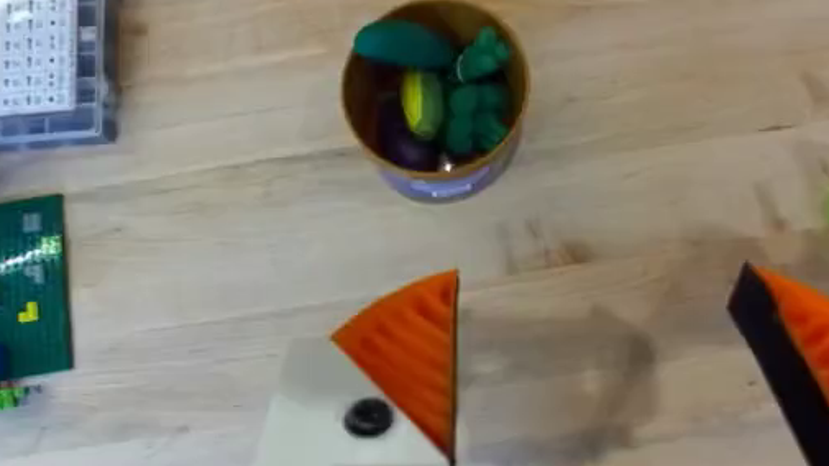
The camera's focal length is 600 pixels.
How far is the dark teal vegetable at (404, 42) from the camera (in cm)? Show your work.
Real size ≈ 3.0 cm
Opposite edges: (401, 66), (408, 21)
Size in the image = √((408 − 401)² + (66 − 21)²) = 46 px
Depth = focal length × real size / size in the image = 600 × 3.0 / 46 = 39.1 cm
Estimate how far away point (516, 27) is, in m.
0.471
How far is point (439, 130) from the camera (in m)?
0.434
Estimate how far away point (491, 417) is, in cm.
41.0
